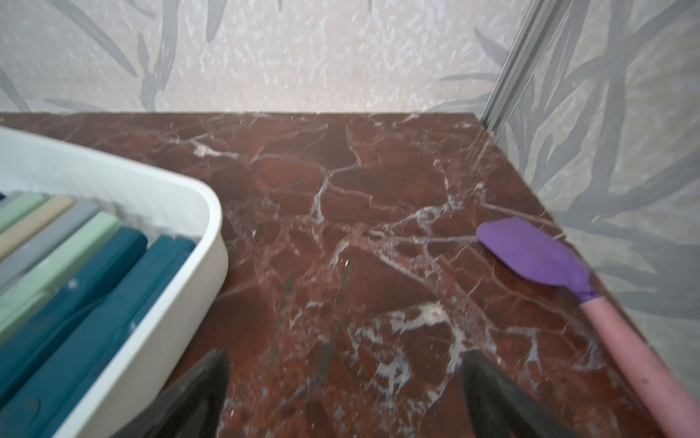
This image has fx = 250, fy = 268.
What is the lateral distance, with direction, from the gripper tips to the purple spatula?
It's 18.6 cm to the right.
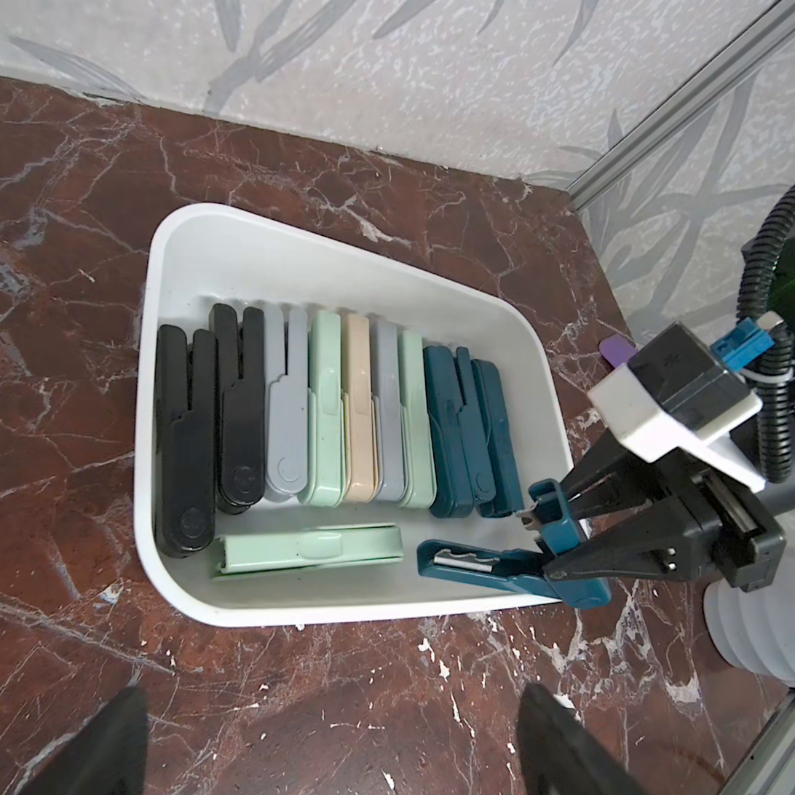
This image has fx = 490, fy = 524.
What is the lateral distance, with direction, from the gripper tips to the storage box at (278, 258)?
It's 3.9 cm to the left.
